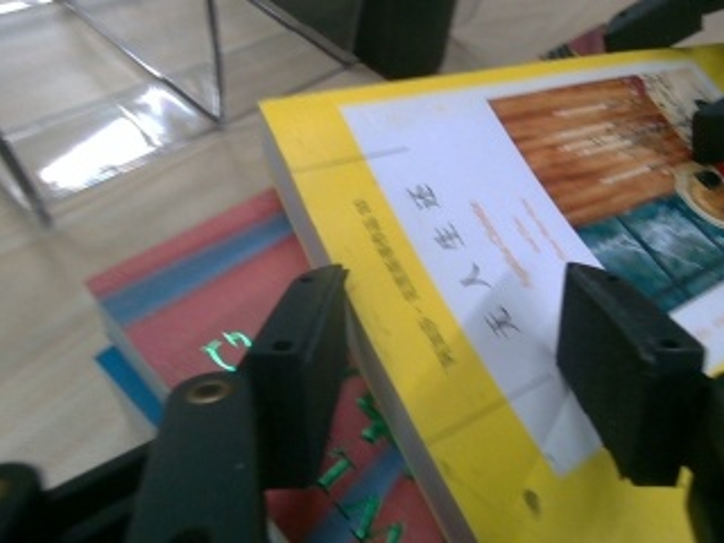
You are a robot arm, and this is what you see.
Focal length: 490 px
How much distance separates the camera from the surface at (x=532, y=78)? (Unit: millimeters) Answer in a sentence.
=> The camera is separated from the surface at (x=532, y=78) by 159 mm.
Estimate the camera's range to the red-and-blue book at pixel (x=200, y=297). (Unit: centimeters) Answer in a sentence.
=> The z-distance from the camera to the red-and-blue book at pixel (x=200, y=297) is 11.6 cm.
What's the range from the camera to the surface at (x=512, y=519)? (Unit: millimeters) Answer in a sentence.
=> The z-distance from the camera to the surface at (x=512, y=519) is 75 mm.
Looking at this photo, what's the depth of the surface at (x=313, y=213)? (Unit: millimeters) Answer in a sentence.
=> The range from the camera to the surface at (x=313, y=213) is 100 mm.
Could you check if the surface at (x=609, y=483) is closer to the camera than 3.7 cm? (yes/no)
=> no
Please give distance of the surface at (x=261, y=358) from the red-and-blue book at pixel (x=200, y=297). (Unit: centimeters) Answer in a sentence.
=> A string stretched from the surface at (x=261, y=358) to the red-and-blue book at pixel (x=200, y=297) would measure 5.2 cm.
